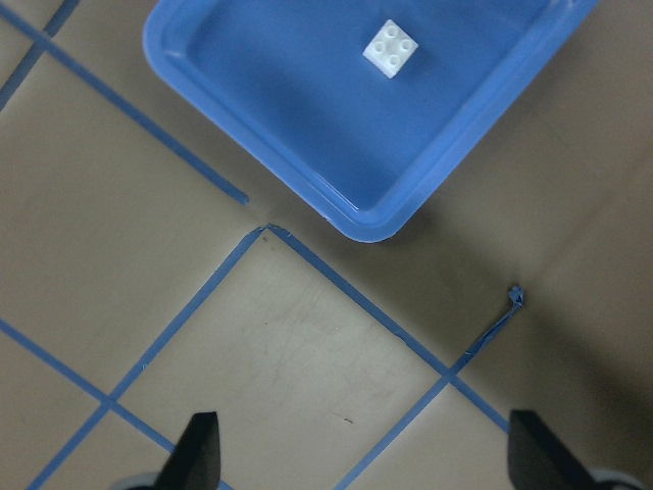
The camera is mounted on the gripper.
Please report the up or down distance, in the wrist camera image, between the gripper's pointing line and the blue tray located at [361, 142]. Answer in mm. A rough figure will do.

Up: 124 millimeters.

How far must the jaws travel forward to reach the level of the blue tray located at [361, 142]? Answer in mm. A rough figure will do.

289 millimeters.

